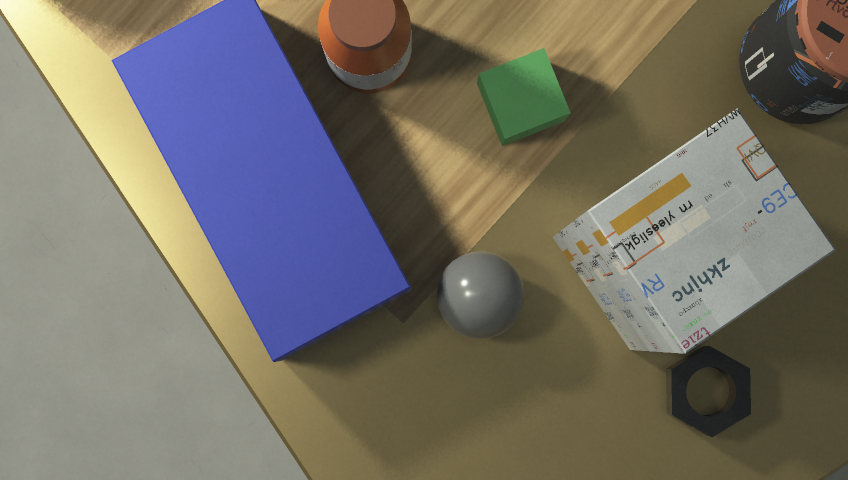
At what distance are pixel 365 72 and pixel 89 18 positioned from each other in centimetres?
16.3

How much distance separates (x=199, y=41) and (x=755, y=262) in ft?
0.963

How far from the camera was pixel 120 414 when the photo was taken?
1632 mm

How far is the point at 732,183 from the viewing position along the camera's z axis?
0.721 m

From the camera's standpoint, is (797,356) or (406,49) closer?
(406,49)

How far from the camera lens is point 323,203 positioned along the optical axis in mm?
856

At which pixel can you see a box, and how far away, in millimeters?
(261,176), 857 millimeters

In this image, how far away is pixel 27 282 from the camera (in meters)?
1.639

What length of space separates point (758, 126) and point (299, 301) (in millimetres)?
250

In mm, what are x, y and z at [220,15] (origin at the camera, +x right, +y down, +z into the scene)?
(-96, -106, 861)

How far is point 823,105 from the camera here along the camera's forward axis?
84.1 cm

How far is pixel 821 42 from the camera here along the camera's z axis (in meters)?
0.773

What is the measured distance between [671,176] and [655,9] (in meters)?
0.219

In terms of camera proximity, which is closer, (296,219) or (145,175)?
(296,219)

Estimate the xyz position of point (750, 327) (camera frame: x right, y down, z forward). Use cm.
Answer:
(16.3, 4.4, 91.2)

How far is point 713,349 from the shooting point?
891 mm

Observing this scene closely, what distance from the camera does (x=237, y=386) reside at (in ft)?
5.360

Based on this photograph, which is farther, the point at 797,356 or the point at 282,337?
the point at 797,356
